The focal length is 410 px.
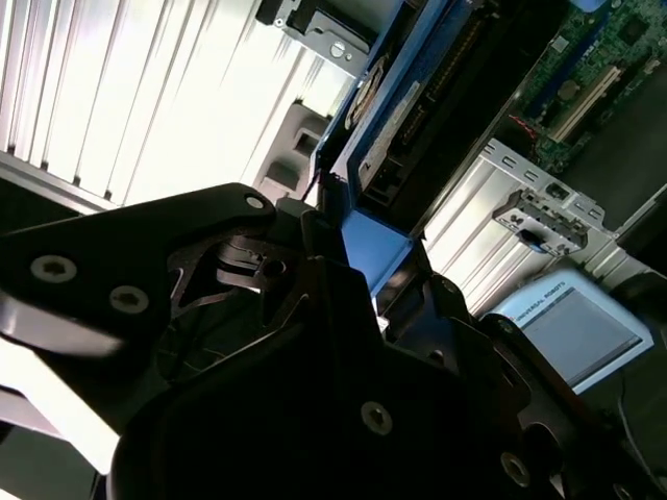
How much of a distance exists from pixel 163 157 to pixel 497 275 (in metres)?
0.465

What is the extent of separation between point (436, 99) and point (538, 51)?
0.097ft

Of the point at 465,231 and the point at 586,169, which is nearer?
the point at 586,169

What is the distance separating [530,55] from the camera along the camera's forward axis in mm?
113

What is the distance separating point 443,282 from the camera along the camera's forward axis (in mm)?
128

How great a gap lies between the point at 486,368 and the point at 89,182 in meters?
0.550

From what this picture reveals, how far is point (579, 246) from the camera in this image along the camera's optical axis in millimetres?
393

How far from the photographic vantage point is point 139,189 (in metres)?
0.514

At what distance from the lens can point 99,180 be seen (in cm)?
50.9

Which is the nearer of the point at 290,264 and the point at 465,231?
the point at 290,264

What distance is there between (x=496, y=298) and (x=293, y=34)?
0.466 metres

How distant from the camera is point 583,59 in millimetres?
415

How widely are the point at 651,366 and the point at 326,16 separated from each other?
0.663 metres

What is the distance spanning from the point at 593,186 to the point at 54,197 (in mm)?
628

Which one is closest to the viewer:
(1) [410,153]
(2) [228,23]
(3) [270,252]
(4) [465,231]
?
(3) [270,252]

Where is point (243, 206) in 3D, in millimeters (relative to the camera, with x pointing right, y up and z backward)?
(-22, 10, -103)

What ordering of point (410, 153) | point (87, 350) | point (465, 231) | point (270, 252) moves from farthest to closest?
1. point (465, 231)
2. point (410, 153)
3. point (270, 252)
4. point (87, 350)

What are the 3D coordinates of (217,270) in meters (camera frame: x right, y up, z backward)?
(-0.029, -0.006, -0.105)

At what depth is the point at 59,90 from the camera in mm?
455

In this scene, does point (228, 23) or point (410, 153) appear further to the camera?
point (228, 23)

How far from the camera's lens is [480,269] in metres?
0.568

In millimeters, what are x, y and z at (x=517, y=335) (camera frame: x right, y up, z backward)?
(54, -26, -119)

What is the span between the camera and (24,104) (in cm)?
46.4
